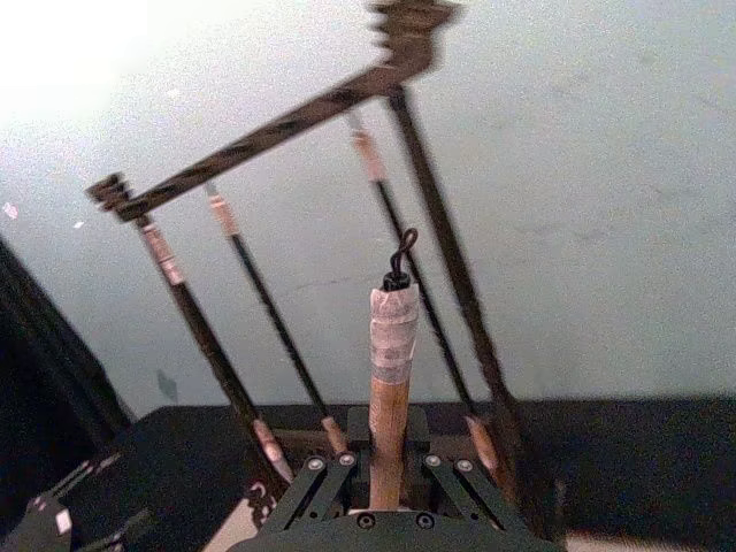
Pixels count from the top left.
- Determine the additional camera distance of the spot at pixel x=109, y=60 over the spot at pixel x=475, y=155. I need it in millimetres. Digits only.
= 142
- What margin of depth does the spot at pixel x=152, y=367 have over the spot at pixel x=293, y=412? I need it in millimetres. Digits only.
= 174
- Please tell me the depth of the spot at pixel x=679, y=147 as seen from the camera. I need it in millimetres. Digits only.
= 321
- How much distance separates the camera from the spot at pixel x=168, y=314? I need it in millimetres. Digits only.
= 729
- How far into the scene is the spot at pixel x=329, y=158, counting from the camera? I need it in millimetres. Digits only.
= 458
